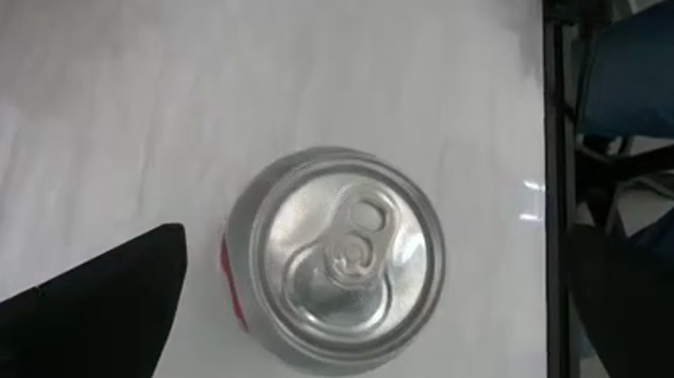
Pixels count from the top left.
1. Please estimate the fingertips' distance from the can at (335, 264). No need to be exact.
1 inch
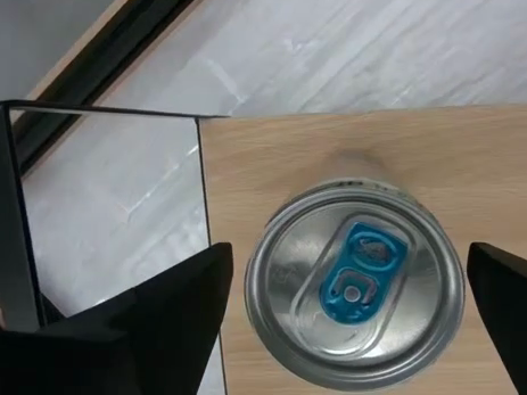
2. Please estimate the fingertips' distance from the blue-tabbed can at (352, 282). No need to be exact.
1 inch
